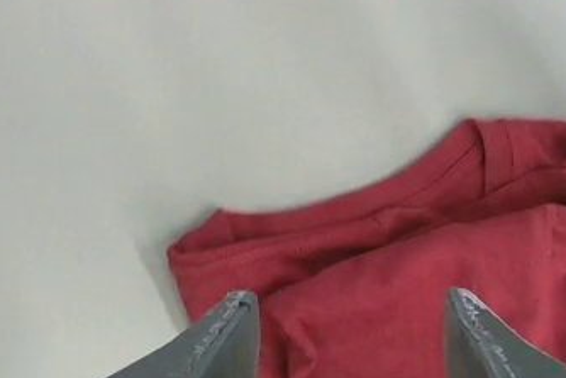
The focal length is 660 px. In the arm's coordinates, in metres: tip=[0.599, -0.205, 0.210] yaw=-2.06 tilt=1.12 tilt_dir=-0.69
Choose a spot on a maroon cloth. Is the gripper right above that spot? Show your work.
Maroon cloth: at (514, 212)
Where the gripper would land: (204, 337)
Gap right in the picture ≈ 0.157 m
Gap up in the picture ≈ 0.067 m
Picture right, in the arm's axes = (cos(yaw), sin(yaw)) = (cos(-2.06), sin(-2.06)) = (-0.470, -0.883)
Picture up, in the arm's axes = (-sin(yaw), cos(yaw)) = (0.883, -0.470)
Move = gap right * picture right + gap up * picture up = 0.157 * (-0.470, -0.883) + 0.067 * (0.883, -0.470) = (-0.015, -0.170) m
New position = tip + move = (0.599, -0.205) + (-0.015, -0.170) = (0.584, -0.375) m
Distance to move = sqrt((-0.015)^2 + (-0.170)^2) = 0.171 m
Lined up (within 0.02 m)? 0.171 >= 0.02, so no
